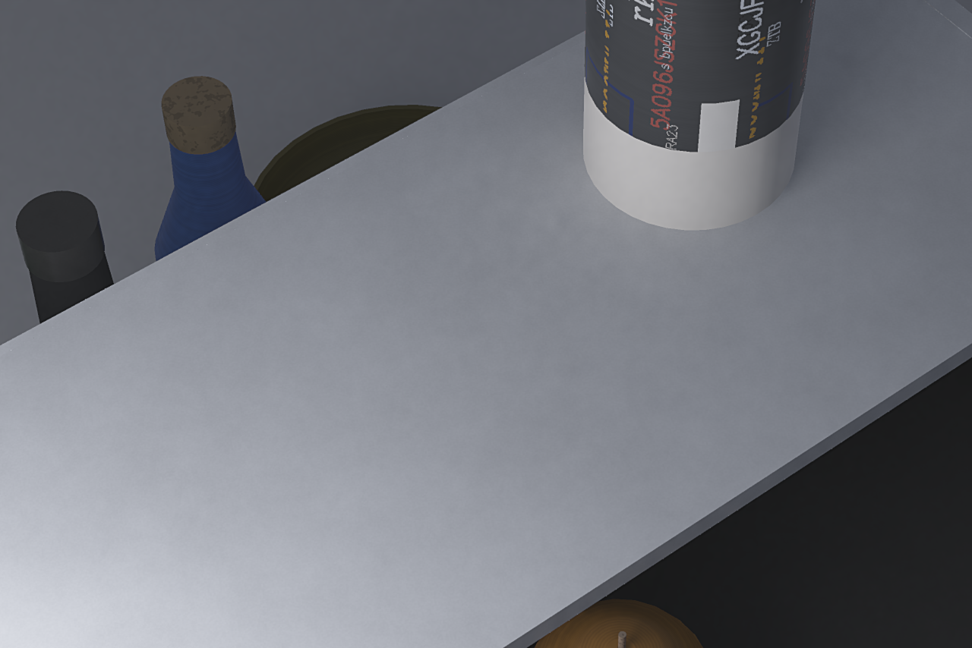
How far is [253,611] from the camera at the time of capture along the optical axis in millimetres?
706

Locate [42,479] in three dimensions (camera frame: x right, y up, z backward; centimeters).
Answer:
(-14.3, -5.0, -73.8)

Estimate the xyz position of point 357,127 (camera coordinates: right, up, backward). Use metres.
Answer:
(-0.068, 0.105, -1.219)

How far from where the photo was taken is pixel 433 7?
1.339 meters

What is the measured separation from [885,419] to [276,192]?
0.431 m

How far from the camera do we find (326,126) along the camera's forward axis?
1.210 metres

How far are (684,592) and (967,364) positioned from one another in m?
0.154

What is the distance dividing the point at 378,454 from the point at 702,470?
0.105 metres

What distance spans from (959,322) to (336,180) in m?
0.223

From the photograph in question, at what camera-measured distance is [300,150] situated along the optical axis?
1.207m

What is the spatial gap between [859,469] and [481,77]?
0.505 meters

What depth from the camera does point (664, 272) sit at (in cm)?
78.8

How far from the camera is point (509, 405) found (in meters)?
0.753

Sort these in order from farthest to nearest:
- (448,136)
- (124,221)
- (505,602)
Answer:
(124,221), (448,136), (505,602)

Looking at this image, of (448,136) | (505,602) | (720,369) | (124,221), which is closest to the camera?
(505,602)

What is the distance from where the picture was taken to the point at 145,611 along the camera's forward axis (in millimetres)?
707

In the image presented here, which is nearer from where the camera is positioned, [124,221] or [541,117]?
[541,117]

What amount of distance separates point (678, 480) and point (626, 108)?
0.127m

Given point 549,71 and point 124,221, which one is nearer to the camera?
point 549,71

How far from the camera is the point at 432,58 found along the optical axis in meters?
1.313

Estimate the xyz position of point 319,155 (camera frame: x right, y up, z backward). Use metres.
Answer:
(-0.088, 0.089, -1.217)

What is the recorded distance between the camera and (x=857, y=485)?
0.855 meters
